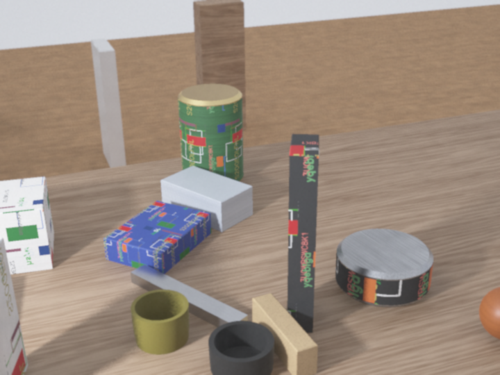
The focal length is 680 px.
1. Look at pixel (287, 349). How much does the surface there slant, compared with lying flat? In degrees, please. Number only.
90
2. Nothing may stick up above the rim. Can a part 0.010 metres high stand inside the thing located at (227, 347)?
Yes.
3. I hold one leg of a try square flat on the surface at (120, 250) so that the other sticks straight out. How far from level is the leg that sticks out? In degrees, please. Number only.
0
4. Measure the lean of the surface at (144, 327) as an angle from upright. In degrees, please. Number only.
1
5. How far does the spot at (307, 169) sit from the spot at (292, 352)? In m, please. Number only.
0.135
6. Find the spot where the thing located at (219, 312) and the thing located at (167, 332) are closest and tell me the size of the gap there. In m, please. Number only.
0.016
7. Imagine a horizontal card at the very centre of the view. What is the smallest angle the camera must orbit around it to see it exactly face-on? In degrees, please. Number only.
65
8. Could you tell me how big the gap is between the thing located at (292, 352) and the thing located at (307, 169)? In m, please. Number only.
0.004
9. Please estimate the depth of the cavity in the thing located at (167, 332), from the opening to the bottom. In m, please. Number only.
0.028
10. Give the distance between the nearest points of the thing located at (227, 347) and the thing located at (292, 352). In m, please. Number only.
0.004
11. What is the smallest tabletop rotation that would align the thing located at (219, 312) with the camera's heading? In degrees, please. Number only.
50
